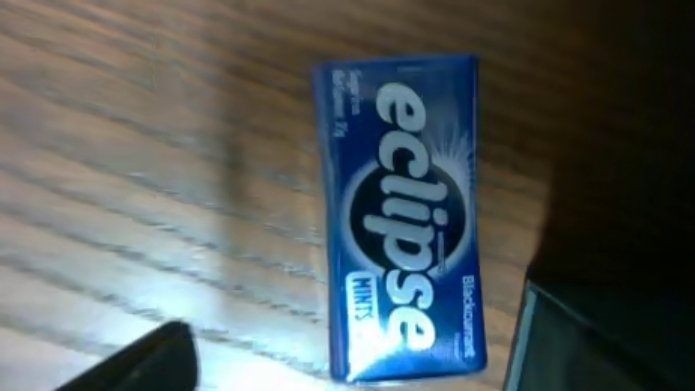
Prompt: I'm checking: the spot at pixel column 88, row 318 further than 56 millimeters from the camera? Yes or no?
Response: yes

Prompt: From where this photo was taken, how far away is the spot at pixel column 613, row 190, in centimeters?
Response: 13.8 centimeters

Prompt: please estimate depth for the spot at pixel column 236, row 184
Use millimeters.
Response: 131 millimeters

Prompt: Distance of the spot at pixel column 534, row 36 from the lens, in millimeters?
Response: 130 millimeters

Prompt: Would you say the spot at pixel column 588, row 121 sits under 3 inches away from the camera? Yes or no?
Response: no

